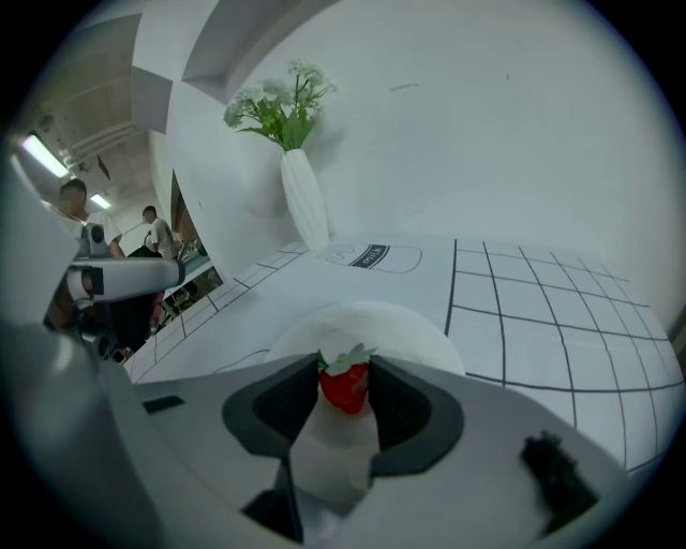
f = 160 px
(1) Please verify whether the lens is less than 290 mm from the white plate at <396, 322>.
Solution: yes
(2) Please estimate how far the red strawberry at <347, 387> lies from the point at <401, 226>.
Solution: My estimate is 315 mm.
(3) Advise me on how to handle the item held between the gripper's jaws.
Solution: Hold it with a light, even grip so that it isn't squashed if it's soft.
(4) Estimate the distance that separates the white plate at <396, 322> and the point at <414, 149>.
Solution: About 288 mm apart.
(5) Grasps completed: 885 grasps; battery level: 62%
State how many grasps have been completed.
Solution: 885 grasps have been completed.
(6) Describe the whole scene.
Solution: A gripper with dark jaws holds a red strawberry with green leaves over a white plate on a white surface marked with black grid lines. A white vase of pale flowers stands near the wall behind it. On the left, people and part of a robot arm can be seen in a room with ceiling lights.
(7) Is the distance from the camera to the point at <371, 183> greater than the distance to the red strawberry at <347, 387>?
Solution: yes
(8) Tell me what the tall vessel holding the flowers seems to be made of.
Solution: It looks like white ceramic or plastic, though it's hard to be sure which.
